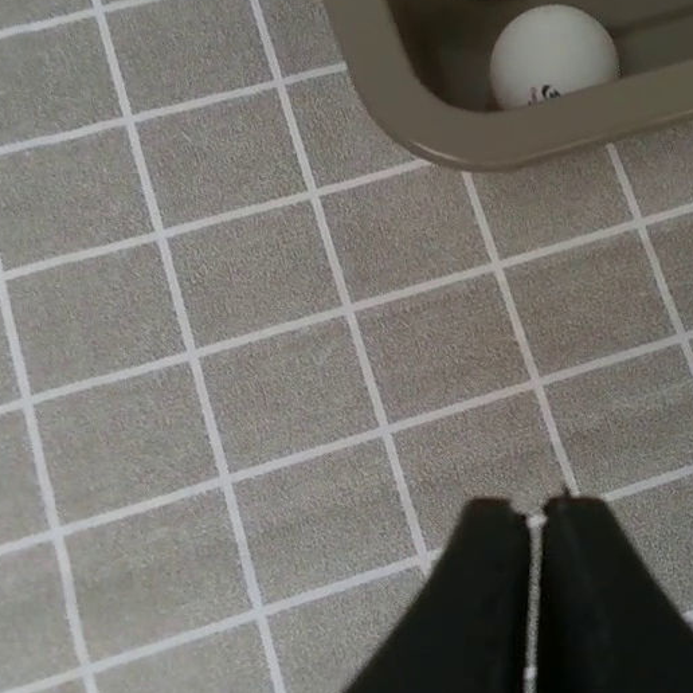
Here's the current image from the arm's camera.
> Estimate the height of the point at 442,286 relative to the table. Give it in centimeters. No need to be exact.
0
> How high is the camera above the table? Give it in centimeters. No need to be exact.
36
